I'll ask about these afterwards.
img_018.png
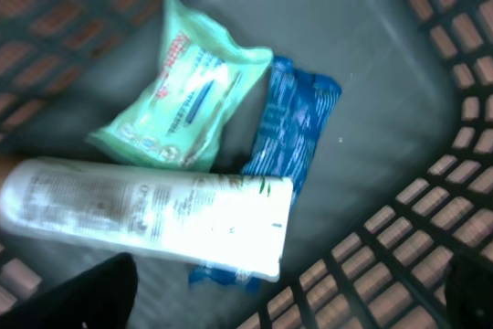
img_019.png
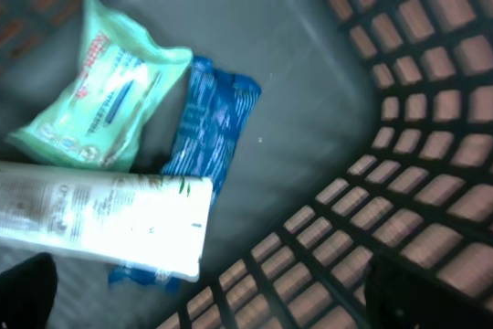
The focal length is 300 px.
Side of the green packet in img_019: left.
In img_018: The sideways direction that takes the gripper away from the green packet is right.
